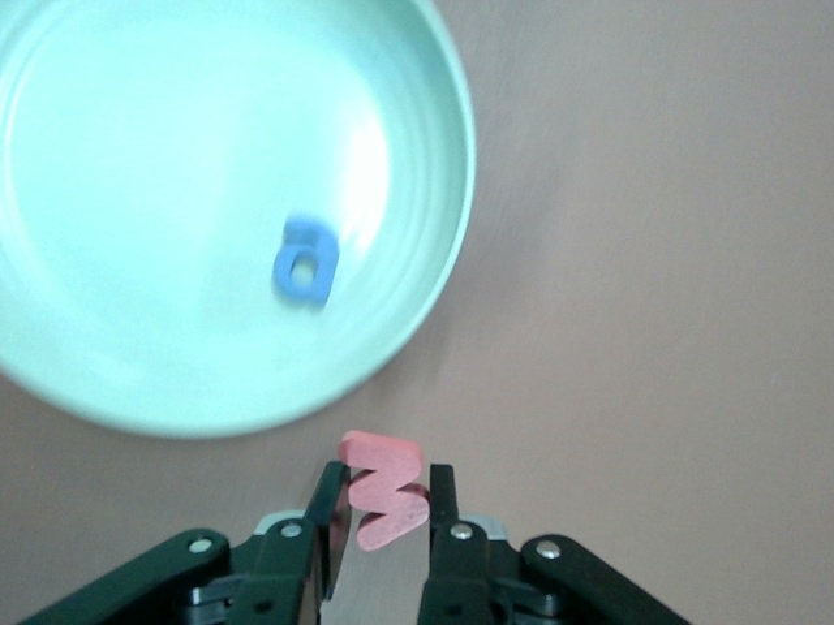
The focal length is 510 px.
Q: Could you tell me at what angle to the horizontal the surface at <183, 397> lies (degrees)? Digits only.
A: 41
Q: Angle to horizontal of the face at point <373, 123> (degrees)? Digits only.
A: 6
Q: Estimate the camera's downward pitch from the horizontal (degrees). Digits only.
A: 83
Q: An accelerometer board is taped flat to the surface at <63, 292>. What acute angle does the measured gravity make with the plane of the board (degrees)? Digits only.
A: 72
